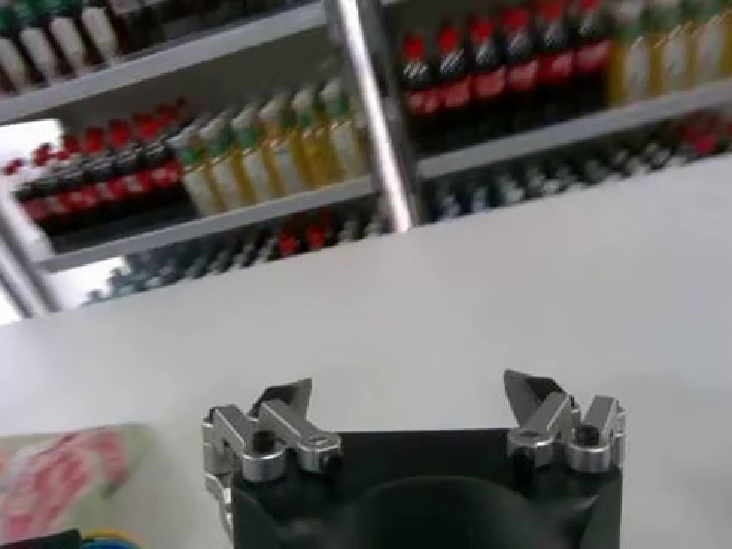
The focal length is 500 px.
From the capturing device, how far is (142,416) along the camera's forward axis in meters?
0.42

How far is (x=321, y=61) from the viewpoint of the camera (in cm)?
134.2

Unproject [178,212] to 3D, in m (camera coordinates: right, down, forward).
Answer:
(-0.452, -0.149, 1.228)

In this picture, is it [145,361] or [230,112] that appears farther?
[230,112]

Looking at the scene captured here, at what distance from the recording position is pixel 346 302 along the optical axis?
0.49 meters

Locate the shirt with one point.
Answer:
(18,479)

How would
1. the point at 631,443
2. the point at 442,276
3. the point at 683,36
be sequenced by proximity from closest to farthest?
the point at 631,443 < the point at 442,276 < the point at 683,36

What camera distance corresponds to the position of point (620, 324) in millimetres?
346

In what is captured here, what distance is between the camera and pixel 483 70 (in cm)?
101.6

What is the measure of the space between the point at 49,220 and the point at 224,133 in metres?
0.50

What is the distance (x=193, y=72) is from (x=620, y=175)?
1.13m

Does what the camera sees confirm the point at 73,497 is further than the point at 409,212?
No

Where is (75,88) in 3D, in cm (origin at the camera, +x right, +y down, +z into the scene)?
(-62.5, -40.0, 110.8)

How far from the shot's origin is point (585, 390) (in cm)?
30.4

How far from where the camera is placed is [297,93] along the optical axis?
1161mm

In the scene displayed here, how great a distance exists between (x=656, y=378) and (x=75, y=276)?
2.25m

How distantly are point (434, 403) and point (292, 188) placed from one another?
0.90m

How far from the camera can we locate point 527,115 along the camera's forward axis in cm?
104.8
